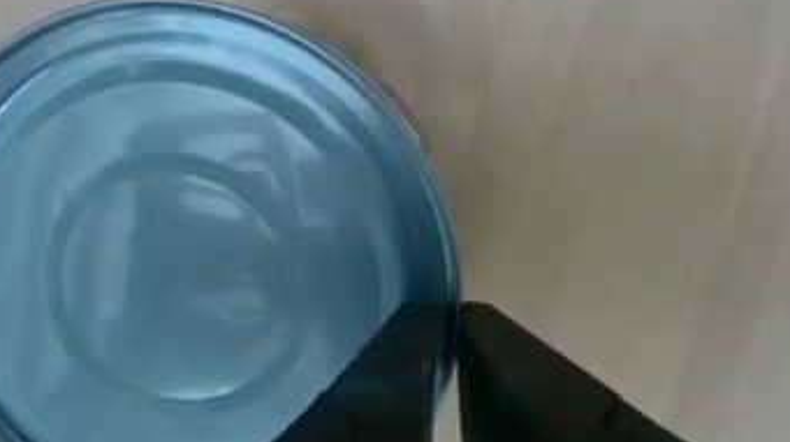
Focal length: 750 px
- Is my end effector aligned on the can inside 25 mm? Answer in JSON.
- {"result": false}
